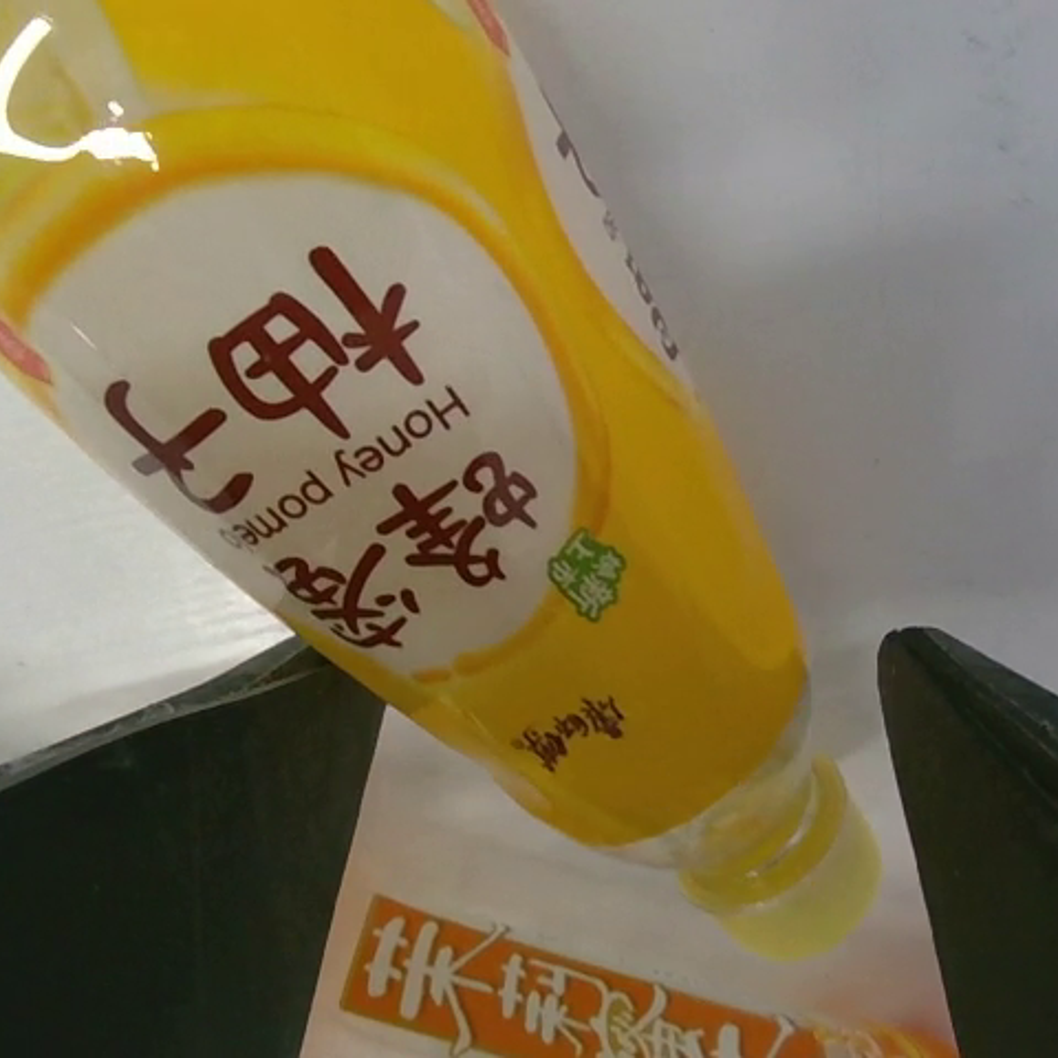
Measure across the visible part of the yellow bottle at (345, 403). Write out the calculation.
Physical size ≈ 5.5 cm
Opposite edges: (208, 554), (573, 153)
Apparent size = sqrt((573 - 208)^2 + (554 - 153)^2) = 542 px
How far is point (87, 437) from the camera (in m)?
0.09
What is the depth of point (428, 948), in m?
0.15
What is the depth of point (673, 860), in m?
0.13
